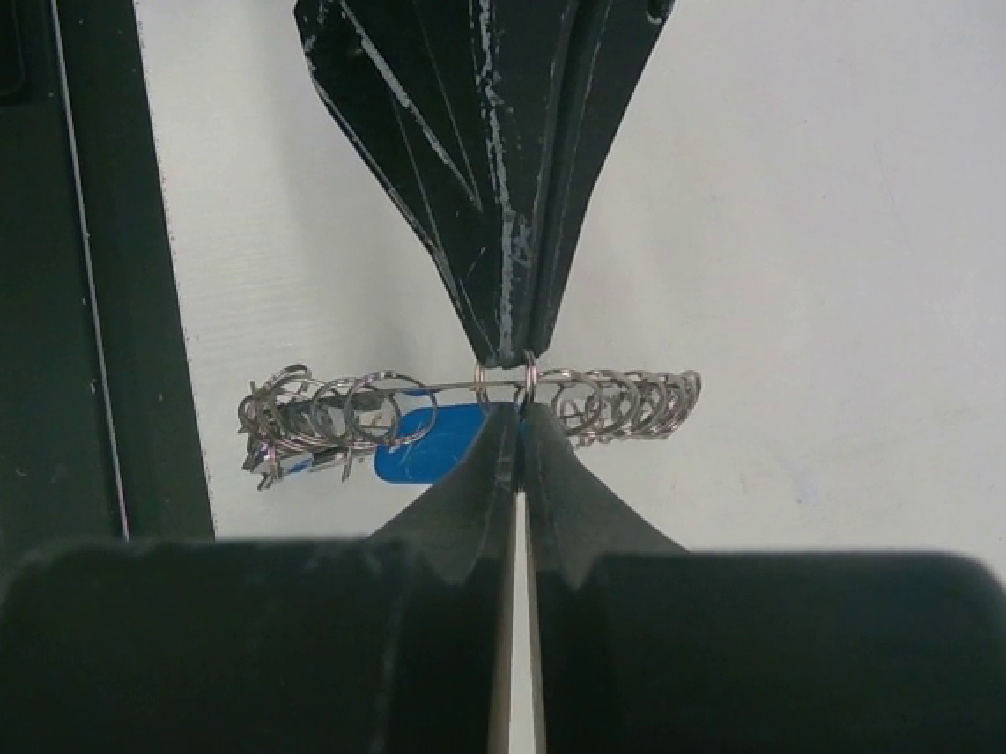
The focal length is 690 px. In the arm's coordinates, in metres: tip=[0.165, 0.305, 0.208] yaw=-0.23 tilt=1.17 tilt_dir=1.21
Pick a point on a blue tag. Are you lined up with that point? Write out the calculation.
Blue tag: at (421, 462)
Where the gripper would land if it went straight down: (409, 480)
Gap right in the image ≈ -0.017 m
Gap up in the image ≈ -0.006 m (as if seen from straight overhead; perspective puts the point's pixel above the landing spot)
Image right, in the arm's axes = (cos(yaw), sin(yaw)) = (cos(-0.23), sin(-0.23)) = (0.974, -0.228)
Image up, in the arm's axes = (-sin(yaw), cos(yaw)) = (0.228, 0.974)
Move = gap right × image right + gap up × image up = -0.017 × (0.974, -0.228) + (-0.006) × (0.228, 0.974) = (-0.018, -0.002) m
Goal = tip + move = (0.165, 0.305) + (-0.018, -0.002) = (0.147, 0.303) m
Distance to move = √((-0.018)² + (-0.002)²) = 0.018 m
Lined up (within 0.02 m)? 0.018 < 0.02, so yes
